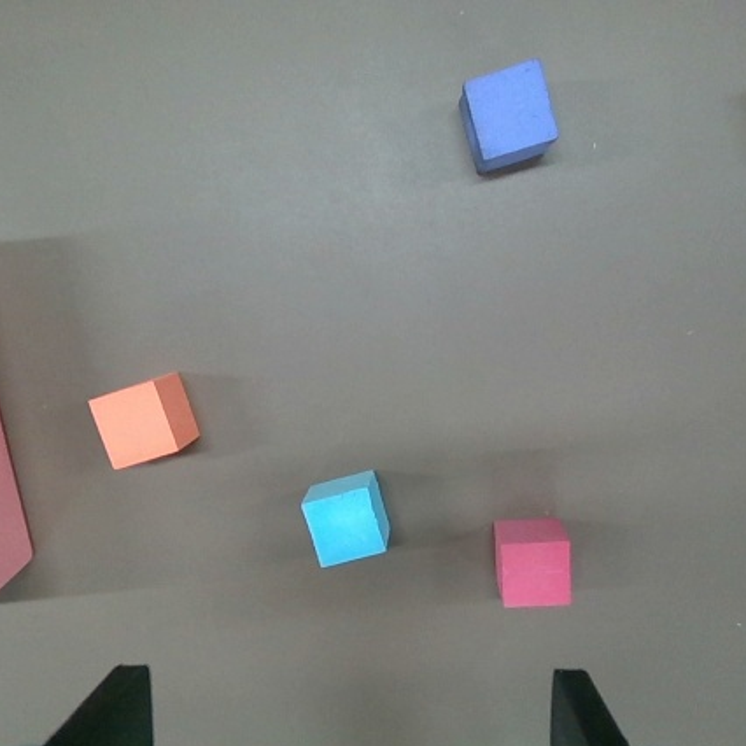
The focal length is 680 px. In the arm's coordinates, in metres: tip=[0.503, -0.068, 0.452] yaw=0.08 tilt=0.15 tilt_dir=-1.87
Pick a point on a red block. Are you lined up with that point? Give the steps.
Red block: pixel (529, 547)
Going straight down, the gripper lands at: (414, 381)
Offset right in the image ≈ 0.098 m
Offset up in the image ≈ -0.132 m
Image right, in the arm's axes = (cos(yaw), sin(yaw)) = (cos(0.08), sin(0.08)) = (0.997, 0.080)
Image up, in the arm's axes = (-sin(yaw), cos(yaw)) = (-0.080, 0.997)
Move = offset right × image right + offset up × image up = 0.098 × (0.997, 0.080) + (-0.132) × (-0.080, 0.997) = (0.108, -0.124) m
Goal = tip + move = (0.503, -0.068) + (0.108, -0.124) = (0.611, -0.192) m
Length of the move = √(0.108² + (-0.124)²) = 0.164 m
Lined up (within 0.02 m)? 0.164 ≥ 0.02, so no
